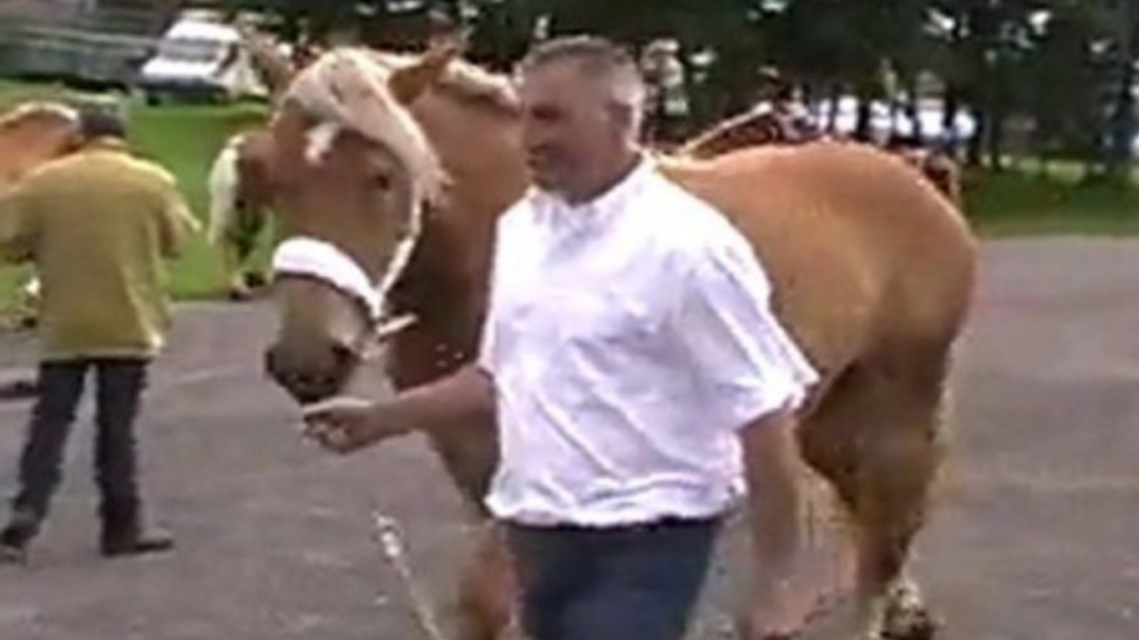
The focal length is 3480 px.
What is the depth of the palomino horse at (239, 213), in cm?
809.4
